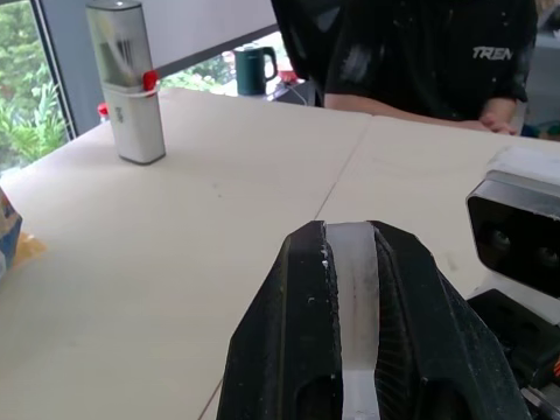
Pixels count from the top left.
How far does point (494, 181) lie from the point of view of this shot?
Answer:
160 mm.
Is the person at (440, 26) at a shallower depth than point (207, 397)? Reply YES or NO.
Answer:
NO.
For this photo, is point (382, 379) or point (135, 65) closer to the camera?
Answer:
Point (382, 379).
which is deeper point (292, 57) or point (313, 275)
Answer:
Point (292, 57).
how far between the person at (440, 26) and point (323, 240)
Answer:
931 mm.
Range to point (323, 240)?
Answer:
86 mm.
